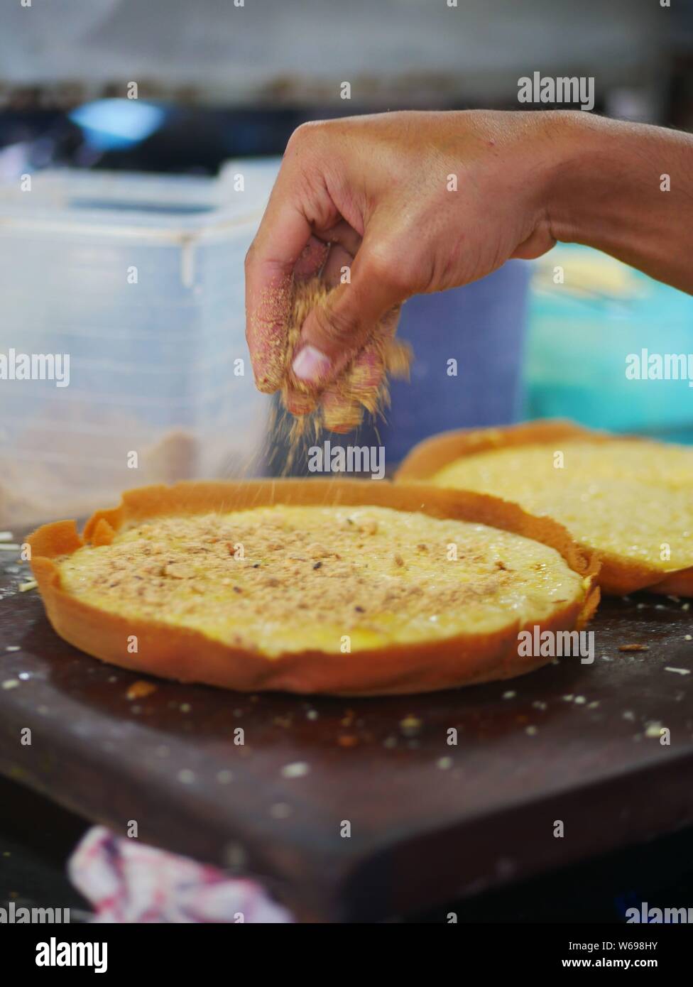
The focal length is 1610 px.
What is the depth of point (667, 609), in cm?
79.5
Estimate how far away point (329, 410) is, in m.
0.792
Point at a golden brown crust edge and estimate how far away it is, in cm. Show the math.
Location: (301, 665)
Edges: (40, 590), (597, 602)
Span in pixels = √((597 − 40)² + (602 − 590)²) = 557 px
Actual span ≈ 23.5 cm
Depth = focal length × actual span ÷ span in pixels = 1610 × 23.5 ÷ 557 = 67.9 cm
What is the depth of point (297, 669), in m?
0.652
